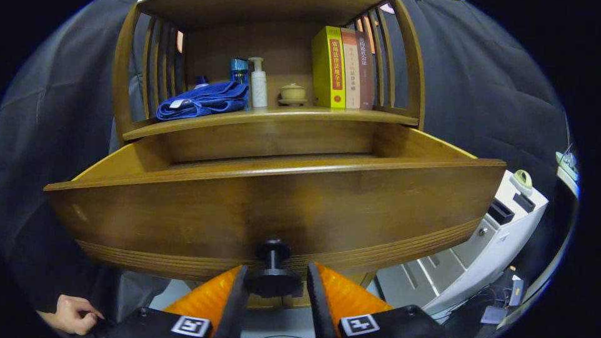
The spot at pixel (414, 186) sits 13.7cm from the camera.
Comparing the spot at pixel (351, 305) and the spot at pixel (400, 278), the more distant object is the spot at pixel (400, 278).
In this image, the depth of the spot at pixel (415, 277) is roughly 47.3cm.
